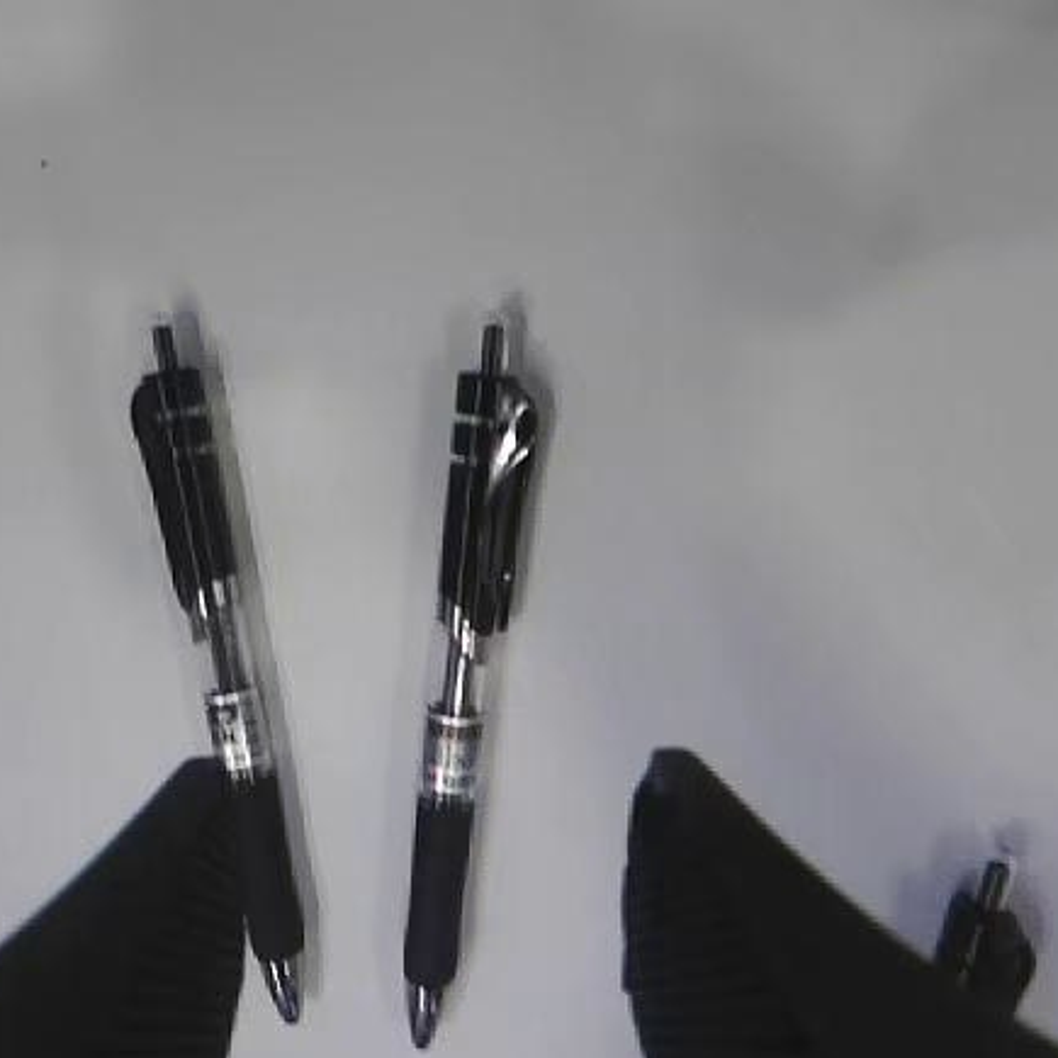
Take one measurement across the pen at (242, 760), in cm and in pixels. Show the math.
True size: about 14.8 cm
Edge pixels: (153, 333), (296, 1019)
Size in pixels = sqrt((296 - 153)^2 + (1019 - 333)^2) = 701 px
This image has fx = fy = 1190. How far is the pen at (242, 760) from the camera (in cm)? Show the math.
Depth = focal length * true size / size in pixels = 1190 * 14.8 / 701 = 25.1 cm
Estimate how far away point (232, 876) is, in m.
0.113
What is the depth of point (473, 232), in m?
0.224
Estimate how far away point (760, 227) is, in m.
0.210
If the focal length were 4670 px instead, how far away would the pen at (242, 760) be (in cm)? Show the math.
Depth = focal length * true size / size in pixels = 4670 * 14.8 / 701 = 98.6 cm
